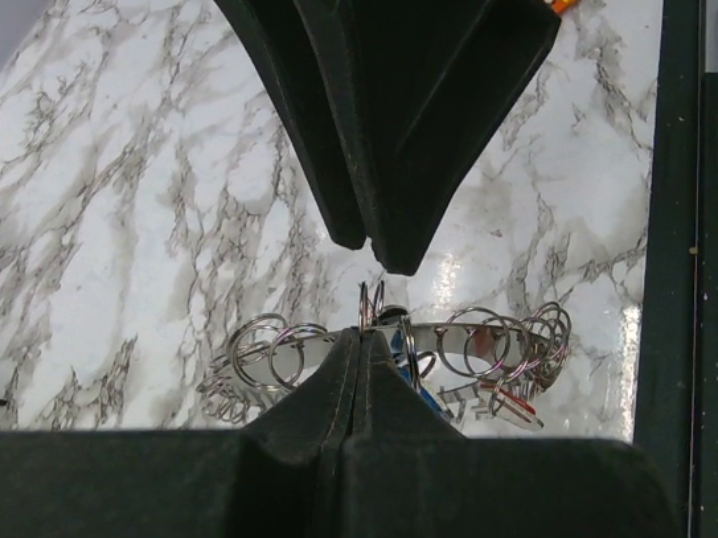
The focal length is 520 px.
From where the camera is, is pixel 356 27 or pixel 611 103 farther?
pixel 611 103

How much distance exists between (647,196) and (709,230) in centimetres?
5.0

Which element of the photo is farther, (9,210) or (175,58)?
(175,58)

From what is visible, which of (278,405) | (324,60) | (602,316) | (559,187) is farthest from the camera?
(559,187)

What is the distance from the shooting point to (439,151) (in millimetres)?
142

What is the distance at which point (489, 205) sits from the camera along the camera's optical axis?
41.0cm

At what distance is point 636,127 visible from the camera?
412mm

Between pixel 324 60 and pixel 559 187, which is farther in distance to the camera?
pixel 559 187

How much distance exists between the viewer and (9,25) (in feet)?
2.100

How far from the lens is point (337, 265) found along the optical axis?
1.364 feet

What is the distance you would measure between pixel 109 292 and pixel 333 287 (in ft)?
0.656

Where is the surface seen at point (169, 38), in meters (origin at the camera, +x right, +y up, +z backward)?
(-0.210, 0.257, -0.589)

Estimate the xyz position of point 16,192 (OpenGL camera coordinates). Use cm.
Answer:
(-34.2, 7.7, -53.2)

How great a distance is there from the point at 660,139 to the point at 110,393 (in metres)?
0.484

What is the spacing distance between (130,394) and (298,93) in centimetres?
33.9

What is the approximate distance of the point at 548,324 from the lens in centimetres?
33.5

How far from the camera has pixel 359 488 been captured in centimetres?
3.2

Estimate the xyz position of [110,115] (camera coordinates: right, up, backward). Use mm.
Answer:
(-259, 160, -553)

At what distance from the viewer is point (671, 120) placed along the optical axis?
0.411 metres

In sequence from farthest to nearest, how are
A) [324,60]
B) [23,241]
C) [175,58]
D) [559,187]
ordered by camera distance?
[175,58] > [23,241] > [559,187] > [324,60]

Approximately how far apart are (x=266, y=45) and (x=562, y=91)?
378 mm

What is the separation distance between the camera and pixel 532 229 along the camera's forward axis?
15.47 inches

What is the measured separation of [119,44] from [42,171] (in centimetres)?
17.7
